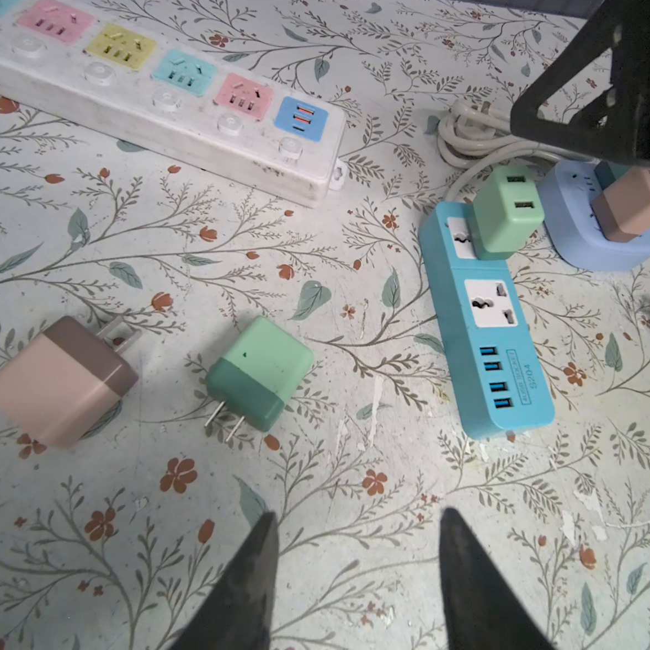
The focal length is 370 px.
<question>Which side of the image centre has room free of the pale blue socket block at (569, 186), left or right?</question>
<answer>Left</answer>
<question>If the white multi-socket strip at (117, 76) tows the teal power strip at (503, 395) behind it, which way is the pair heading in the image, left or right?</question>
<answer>Left</answer>
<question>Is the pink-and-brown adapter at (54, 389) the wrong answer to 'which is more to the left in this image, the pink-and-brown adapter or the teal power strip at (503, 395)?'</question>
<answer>No</answer>
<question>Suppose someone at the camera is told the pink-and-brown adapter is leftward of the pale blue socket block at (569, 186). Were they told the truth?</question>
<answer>Yes</answer>
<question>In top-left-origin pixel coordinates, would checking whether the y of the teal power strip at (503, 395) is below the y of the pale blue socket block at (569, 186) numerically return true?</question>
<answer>No</answer>
